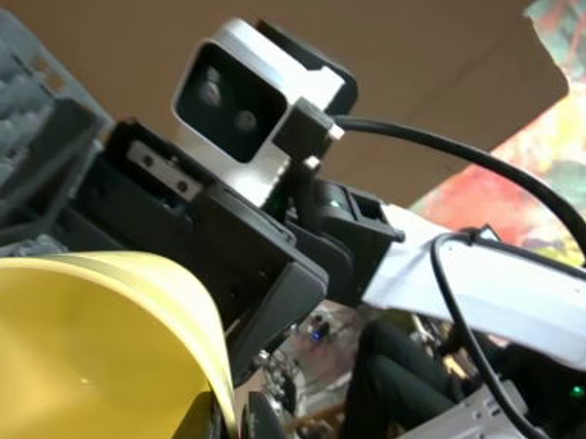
Q: If I'm looking through this camera, how far away is the spot at column 378, row 239? Use a full sentence.
A: The distance from the camera to the spot at column 378, row 239 is 0.304 metres.
Q: From the camera, how far is the spot at column 104, row 343? Use a full sentence.
A: The spot at column 104, row 343 appears at a camera distance of 0.126 metres.
Q: Length of the straight line joining the spot at column 378, row 239 and the spot at column 20, row 195? Use a full sentence.
A: Taking depth into account, the spot at column 378, row 239 and the spot at column 20, row 195 are 0.201 metres apart.
Q: The spot at column 565, row 138 to the spot at column 357, row 13, how far? Use a full sentence.
A: A straight line from the spot at column 565, row 138 to the spot at column 357, row 13 would be 2.144 metres long.
Q: What distance is the spot at column 78, row 136 from the camera at? Use a full sentence.
A: Seen from the camera, the spot at column 78, row 136 lies at a depth of 0.188 metres.
Q: Work out how far the spot at column 294, row 87 is from the camera's viewpoint. Use a full sentence.
A: The depth of the spot at column 294, row 87 is 0.191 metres.
Q: I wonder if the spot at column 565, row 138 is further away from the camera than the spot at column 357, row 13. (Y/N)
A: Y
